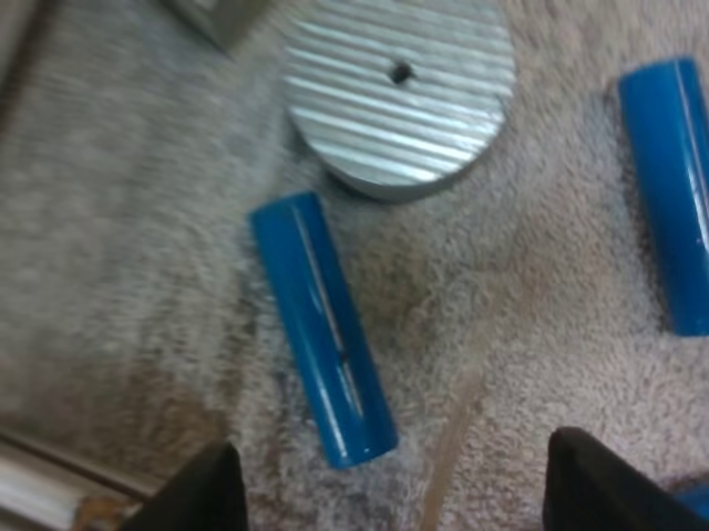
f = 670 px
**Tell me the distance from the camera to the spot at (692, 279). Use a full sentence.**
From where the picture was taken, the spot at (692, 279) is about 15.4 centimetres away.

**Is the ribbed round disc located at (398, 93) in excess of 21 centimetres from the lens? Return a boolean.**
false

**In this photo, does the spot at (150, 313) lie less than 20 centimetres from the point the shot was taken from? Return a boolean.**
true

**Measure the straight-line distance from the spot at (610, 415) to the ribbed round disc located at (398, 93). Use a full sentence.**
The spot at (610, 415) and the ribbed round disc located at (398, 93) are 9.3 centimetres apart.

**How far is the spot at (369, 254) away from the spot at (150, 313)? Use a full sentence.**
Taking depth into account, the spot at (369, 254) and the spot at (150, 313) are 5.8 centimetres apart.

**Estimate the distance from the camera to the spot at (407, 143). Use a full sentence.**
The camera depth at the spot at (407, 143) is 14.4 centimetres.

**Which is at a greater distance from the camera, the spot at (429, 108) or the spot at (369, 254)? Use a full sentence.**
Of the spot at (429, 108) and the spot at (369, 254), the one farther from the camera is the spot at (369, 254).

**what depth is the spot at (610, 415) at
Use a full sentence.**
From where the picture was taken, the spot at (610, 415) is about 16.6 centimetres away.

